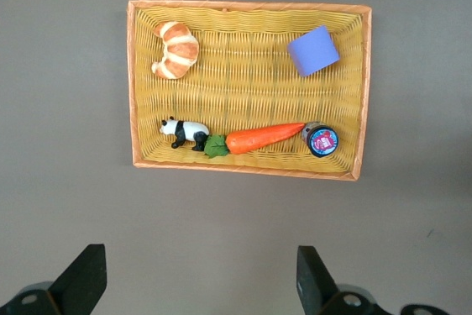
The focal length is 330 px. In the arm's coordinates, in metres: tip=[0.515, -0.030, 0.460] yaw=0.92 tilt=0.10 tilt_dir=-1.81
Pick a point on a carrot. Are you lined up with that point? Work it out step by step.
Carrot: at (240, 142)
Spot straight below the gripper: (238, 145)
Error right in the picture ≈ 0.004 m
Error up in the picture ≈ 0.006 m
Picture right, in the arm's axes = (cos(yaw), sin(yaw)) = (cos(0.92), sin(0.92)) = (0.606, 0.796)
Picture up, in the arm's axes = (-sin(yaw), cos(yaw)) = (-0.796, 0.606)
Move = error right · picture right + error up · picture up = 0.004 · (0.606, 0.796) + 0.006 · (-0.796, 0.606) = (-0.002, 0.007) m
New position = tip + move = (0.515, -0.030) + (-0.002, 0.007) = (0.513, -0.023) m
Distance to move = √((-0.002)² + 0.007²) = 0.007 m
Lined up (within 0.02 m)? 0.007 < 0.02, so yes
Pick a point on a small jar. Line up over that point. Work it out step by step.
Small jar: at (321, 138)
Spot straight below the gripper: (238, 145)
Error right in the picture ≈ 0.135 m
Error up in the picture ≈ 0.019 m
Picture right, in the arm's axes = (cos(yaw), sin(yaw)) = (cos(0.92), sin(0.92)) = (0.606, 0.796)
Picture up, in the arm's axes = (-sin(yaw), cos(yaw)) = (-0.796, 0.606)
Move = error right · picture right + error up · picture up = 0.135 · (0.606, 0.796) + 0.019 · (-0.796, 0.606) = (0.067, 0.119) m
New position = tip + move = (0.515, -0.030) + (0.067, 0.119) = (0.582, 0.089) m
Distance to move = √(0.067² + 0.119²) = 0.137 m
Lined up already (within 0.02 m)? 0.137 ≥ 0.02, so no
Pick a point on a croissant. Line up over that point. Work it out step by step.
Croissant: at (180, 50)
Spot straight below the gripper: (238, 145)
Error right in the picture ≈ -0.094 m
Error up in the picture ≈ 0.168 m
Picture right, in the arm's axes = (cos(yaw), sin(yaw)) = (cos(0.92), sin(0.92)) = (0.606, 0.796)
Picture up, in the arm's axes = (-sin(yaw), cos(yaw)) = (-0.796, 0.606)
Move = error right · picture right + error up · picture up = -0.094 · (0.606, 0.796) + 0.168 · (-0.796, 0.606) = (-0.191, 0.027) m
New position = tip + move = (0.515, -0.030) + (-0.191, 0.027) = (0.324, -0.003) m
Distance to move = √((-0.191)² + 0.027²) = 0.193 m
Lined up already (within 0.02 m)? 0.193 ≥ 0.02, so no
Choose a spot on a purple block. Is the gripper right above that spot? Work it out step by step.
Purple block: at (313, 52)
Spot straight below the gripper: (238, 145)
Error right in the picture ≈ 0.124 m
Error up in the picture ≈ 0.155 m
Picture right, in the arm's axes = (cos(yaw), sin(yaw)) = (cos(0.92), sin(0.92)) = (0.606, 0.796)
Picture up, in the arm's axes = (-sin(yaw), cos(yaw)) = (-0.796, 0.606)
Move = error right · picture right + error up · picture up = 0.124 · (0.606, 0.796) + 0.155 · (-0.796, 0.606) = (-0.048, 0.193) m
New position = tip + move = (0.515, -0.030) + (-0.048, 0.193) = (0.467, 0.163) m
Distance to move = √((-0.048)² + 0.193²) = 0.199 m
Lined up (within 0.02 m)? 0.199 ≥ 0.02, so no
